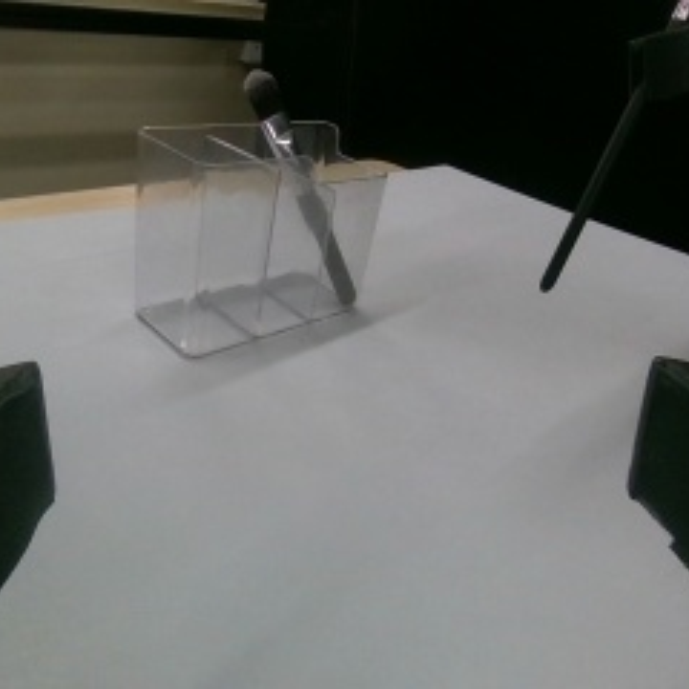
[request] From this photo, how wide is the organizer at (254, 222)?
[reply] approx. 5.2 in
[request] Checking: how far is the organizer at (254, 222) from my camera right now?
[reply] approx. 11.5 in
